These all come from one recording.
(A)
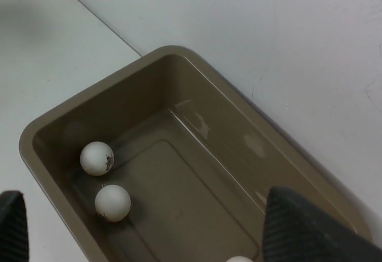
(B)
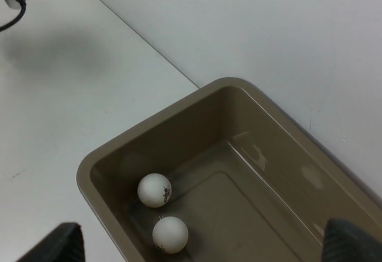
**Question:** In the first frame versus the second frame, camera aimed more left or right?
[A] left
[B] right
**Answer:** [B] right

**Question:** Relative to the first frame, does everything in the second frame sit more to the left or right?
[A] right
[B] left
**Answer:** [A] right

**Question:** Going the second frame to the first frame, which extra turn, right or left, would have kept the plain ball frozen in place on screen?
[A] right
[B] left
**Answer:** [B] left

